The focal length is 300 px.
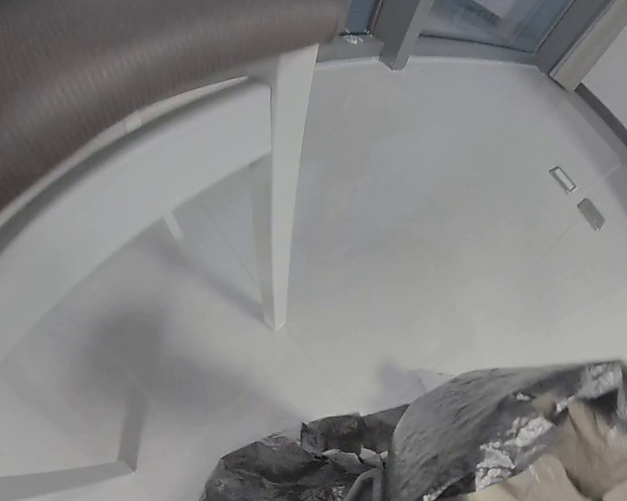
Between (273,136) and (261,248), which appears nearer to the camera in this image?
(273,136)

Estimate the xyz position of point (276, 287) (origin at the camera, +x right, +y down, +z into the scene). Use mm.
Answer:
(-43, 41, 344)

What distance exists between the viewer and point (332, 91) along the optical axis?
2.821 ft

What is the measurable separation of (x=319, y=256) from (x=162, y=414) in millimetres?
373

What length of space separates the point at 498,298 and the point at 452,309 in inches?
5.25

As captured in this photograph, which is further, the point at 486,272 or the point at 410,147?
the point at 410,147

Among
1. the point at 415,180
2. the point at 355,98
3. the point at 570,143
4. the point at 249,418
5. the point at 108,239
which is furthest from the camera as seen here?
the point at 570,143

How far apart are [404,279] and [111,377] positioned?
54.1cm

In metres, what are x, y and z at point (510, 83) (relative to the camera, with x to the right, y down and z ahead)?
(0.920, -0.900, 1.246)

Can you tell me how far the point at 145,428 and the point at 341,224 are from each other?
495 millimetres

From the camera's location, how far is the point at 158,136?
4.89 inches

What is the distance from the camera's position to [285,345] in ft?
1.54

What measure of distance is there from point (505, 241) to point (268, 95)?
0.71 m

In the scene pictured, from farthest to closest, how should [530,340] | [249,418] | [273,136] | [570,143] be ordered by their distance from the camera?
[570,143]
[530,340]
[249,418]
[273,136]

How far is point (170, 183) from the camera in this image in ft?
0.47

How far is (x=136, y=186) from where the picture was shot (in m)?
0.13

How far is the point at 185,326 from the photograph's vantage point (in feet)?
1.54

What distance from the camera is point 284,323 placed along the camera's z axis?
0.48m

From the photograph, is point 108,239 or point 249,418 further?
point 249,418

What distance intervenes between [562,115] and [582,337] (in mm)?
1385

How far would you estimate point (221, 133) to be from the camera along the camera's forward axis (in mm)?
148

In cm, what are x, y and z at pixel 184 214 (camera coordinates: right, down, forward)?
(-24.7, -7.4, 57.8)

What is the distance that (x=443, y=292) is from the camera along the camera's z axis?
1.830 ft
